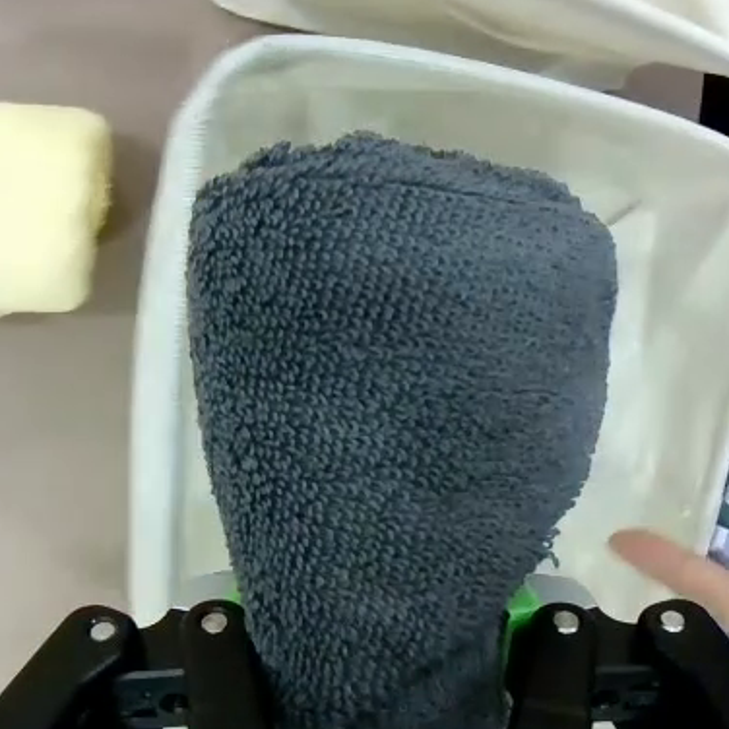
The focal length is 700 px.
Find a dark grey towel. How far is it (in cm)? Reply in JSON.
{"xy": [404, 303], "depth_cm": 9.6}
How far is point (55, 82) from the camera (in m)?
0.257
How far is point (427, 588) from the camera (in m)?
0.102
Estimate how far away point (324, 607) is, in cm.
10.0
